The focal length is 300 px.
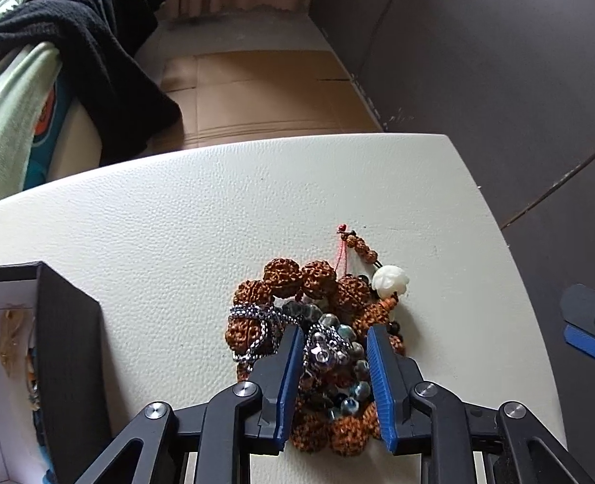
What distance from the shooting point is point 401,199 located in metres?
0.189

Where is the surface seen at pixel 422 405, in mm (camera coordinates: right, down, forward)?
(33, 45, 67)

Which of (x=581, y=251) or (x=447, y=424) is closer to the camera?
(x=447, y=424)

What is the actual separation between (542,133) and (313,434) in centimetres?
57.5

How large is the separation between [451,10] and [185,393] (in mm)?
817

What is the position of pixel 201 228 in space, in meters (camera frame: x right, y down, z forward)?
(-0.053, -0.008, 0.159)

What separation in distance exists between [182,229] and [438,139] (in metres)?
0.211

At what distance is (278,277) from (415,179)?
0.421 ft

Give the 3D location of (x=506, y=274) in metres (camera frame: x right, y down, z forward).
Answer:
(0.150, 0.023, 0.176)

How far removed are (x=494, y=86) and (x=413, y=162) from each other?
0.467 meters

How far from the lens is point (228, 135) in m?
0.759

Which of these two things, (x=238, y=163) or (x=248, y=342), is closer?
(x=248, y=342)

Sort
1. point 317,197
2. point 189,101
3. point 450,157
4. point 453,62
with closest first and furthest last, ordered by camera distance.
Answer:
1. point 317,197
2. point 450,157
3. point 453,62
4. point 189,101

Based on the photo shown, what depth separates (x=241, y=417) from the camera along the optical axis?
6.9cm

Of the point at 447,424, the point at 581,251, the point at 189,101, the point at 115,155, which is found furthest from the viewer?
the point at 189,101

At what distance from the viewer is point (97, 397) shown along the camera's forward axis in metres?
0.103

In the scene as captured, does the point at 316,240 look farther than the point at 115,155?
No

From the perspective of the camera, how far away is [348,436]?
103mm

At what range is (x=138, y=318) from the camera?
133mm

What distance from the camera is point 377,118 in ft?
2.887

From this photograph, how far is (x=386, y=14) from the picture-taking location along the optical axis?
696mm

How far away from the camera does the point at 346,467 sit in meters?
0.115

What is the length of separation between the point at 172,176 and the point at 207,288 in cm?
7.5
